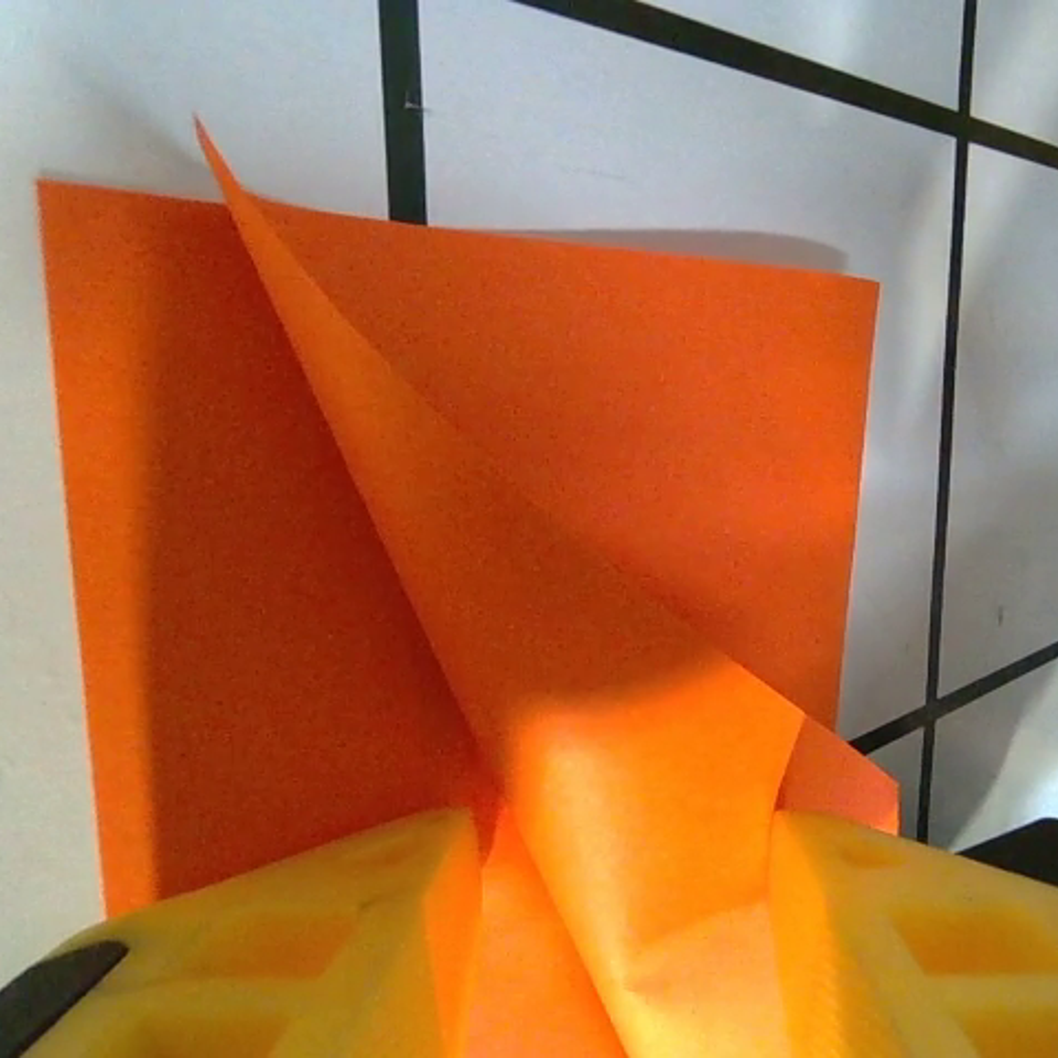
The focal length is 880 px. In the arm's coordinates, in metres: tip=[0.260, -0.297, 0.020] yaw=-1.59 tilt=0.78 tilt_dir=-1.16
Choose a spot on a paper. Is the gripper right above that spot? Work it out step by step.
Paper: pixel (236, 552)
Going straight down, the gripper lands at: (619, 851)
Error right in the picture ≈ -0.034 m
Error up in the picture ≈ 0.035 m
Picture right, in the arm's axes = (cos(yaw), sin(yaw)) = (cos(-1.59), sin(-1.59)) = (-0.019, -1.000)
Picture up, in the arm's axes = (-sin(yaw), cos(yaw)) = (1.000, -0.019)
Move = error right × picture right + error up × picture up = -0.034 × (-0.019, -1.000) + 0.035 × (1.000, -0.019) = (0.036, 0.033) m
Target = tip + move = (0.260, -0.297) + (0.036, 0.033) = (0.296, -0.264) m
Length of the move = √(0.036² + 0.033²) = 0.049 m
Lined up (within 0.02 m)? 0.049 ≥ 0.02, so no
